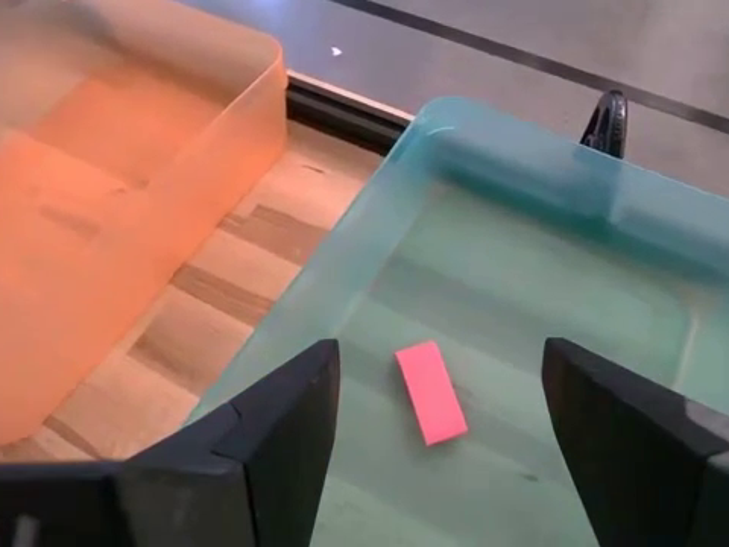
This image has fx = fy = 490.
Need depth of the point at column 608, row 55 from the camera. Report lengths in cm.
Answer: ~165.5 cm
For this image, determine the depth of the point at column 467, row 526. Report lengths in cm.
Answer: ~21.8 cm
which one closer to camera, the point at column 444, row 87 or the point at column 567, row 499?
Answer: the point at column 567, row 499
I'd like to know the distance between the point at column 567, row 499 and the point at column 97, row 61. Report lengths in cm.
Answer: ~42.8 cm
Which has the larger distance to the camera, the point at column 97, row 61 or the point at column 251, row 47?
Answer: the point at column 97, row 61
